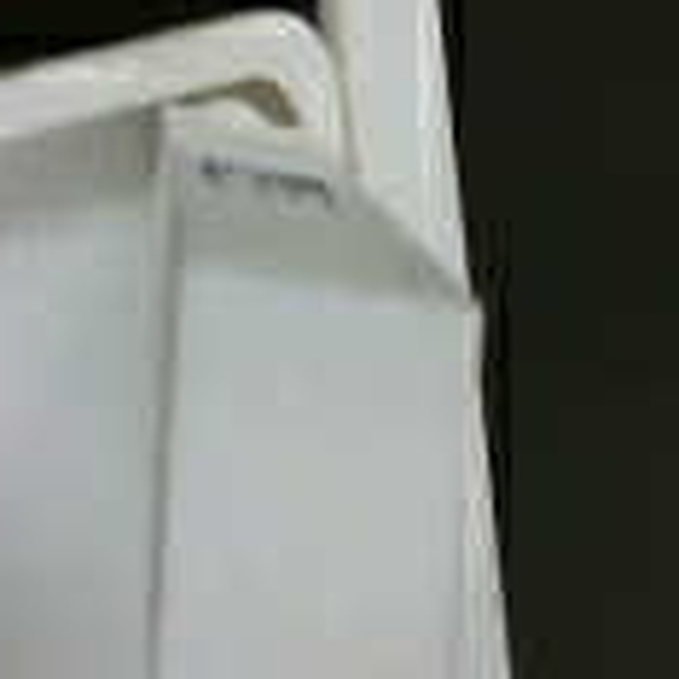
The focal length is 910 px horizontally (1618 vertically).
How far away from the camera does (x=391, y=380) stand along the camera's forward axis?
0.09 meters

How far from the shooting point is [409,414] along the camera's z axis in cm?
9.0

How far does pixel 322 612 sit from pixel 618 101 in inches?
6.48

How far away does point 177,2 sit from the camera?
0.21 metres

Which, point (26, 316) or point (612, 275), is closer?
point (26, 316)

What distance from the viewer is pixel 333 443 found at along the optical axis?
90 millimetres

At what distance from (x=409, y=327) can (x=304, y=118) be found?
10.4 cm

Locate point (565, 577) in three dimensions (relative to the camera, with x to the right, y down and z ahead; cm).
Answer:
(5.9, 3.5, 24.5)

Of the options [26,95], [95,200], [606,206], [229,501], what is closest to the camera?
[229,501]

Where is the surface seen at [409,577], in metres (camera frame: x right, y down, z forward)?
(0.007, 0.013, 0.092)

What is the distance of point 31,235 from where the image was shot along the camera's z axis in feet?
0.68

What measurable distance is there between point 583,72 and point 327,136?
0.07 meters

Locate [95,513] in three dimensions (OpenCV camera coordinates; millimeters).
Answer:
(-58, 23, 217)

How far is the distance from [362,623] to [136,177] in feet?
0.43

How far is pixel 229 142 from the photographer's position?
0.509 feet

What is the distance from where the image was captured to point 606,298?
23.8cm

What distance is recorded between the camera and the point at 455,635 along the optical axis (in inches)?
3.73

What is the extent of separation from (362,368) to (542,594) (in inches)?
6.58

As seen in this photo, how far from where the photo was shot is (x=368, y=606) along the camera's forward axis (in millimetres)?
92

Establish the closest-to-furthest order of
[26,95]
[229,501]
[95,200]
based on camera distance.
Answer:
[229,501] → [26,95] → [95,200]

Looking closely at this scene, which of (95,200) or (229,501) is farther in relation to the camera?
(95,200)

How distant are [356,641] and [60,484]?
140mm

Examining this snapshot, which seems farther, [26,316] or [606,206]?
[606,206]
